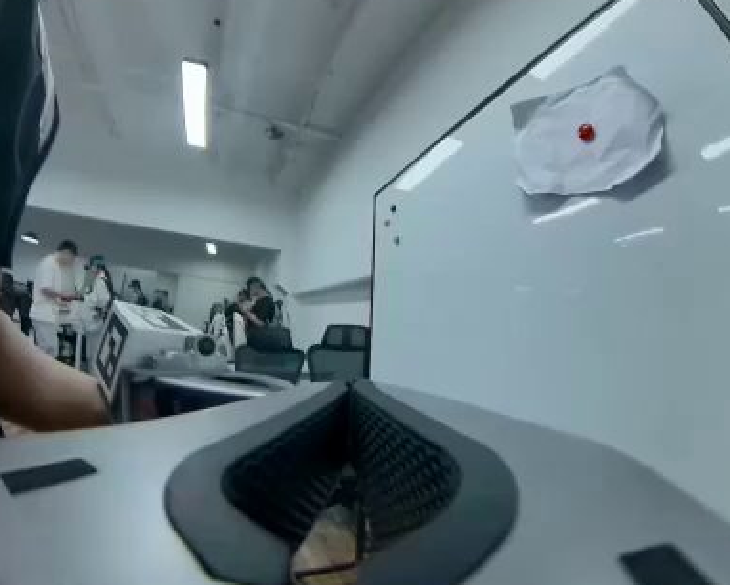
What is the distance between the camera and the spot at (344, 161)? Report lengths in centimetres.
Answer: 270.6 centimetres
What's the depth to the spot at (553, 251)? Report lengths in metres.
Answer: 0.478 metres
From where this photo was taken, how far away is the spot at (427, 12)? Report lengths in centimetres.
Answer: 139.4 centimetres
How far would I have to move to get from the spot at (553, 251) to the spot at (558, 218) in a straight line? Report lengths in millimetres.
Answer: 61 millimetres
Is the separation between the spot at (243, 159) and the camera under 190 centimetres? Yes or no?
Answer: No
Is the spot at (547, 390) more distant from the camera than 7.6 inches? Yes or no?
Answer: Yes
